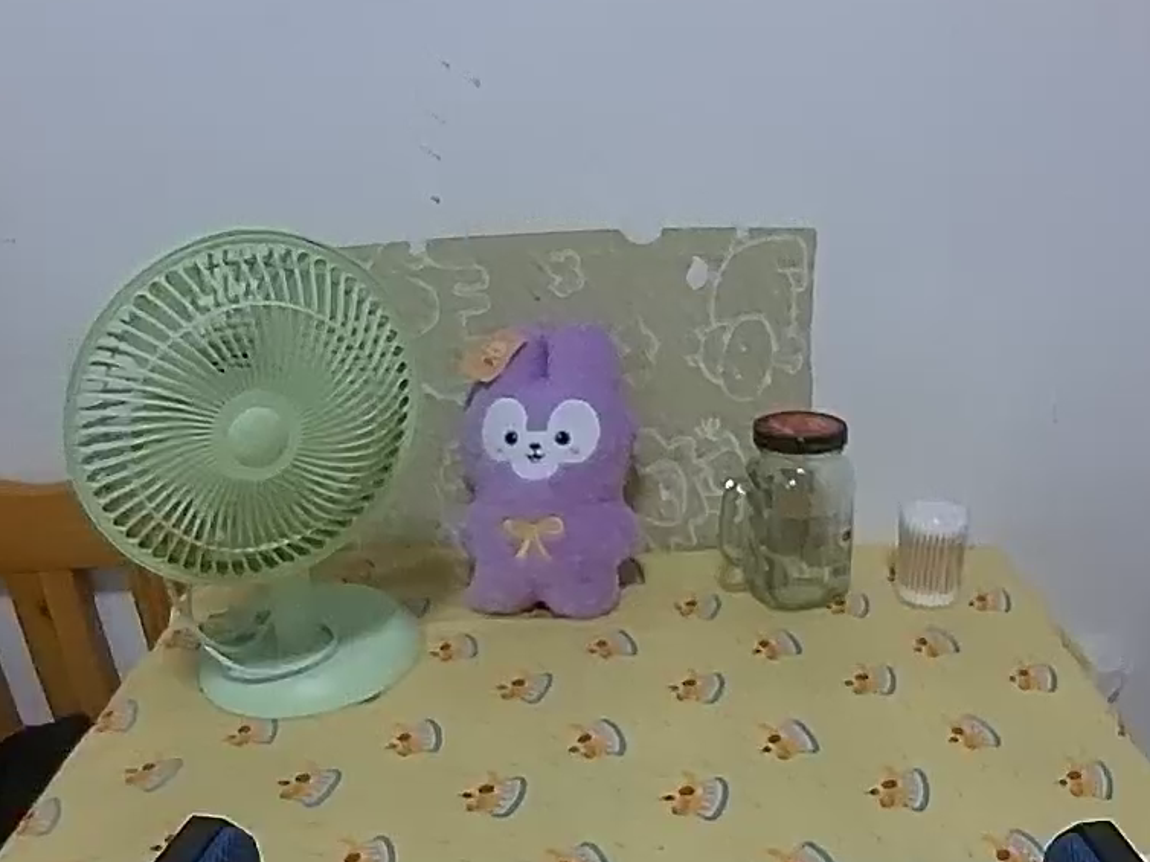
Along the image's horizontal, which way should someone push the purple plush toy to move it toward the green fan, left or right? Return JSON.
Answer: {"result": "left"}
A point one quarter of the way from the green fan toward the purple plush toy lies on which side of the green fan, right or left? Return JSON.
Answer: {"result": "right"}
